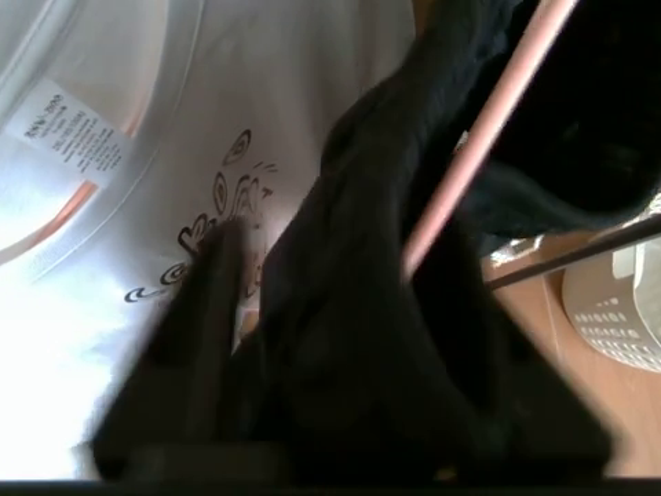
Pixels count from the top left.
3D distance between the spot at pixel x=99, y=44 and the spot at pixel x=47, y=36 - 0.8 in
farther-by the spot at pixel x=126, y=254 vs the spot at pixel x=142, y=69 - 3.2 in
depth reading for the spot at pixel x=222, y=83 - 9.7 in
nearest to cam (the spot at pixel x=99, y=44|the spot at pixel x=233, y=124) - The spot at pixel x=99, y=44
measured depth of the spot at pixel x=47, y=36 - 5.5 in
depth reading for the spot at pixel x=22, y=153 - 6.1 in
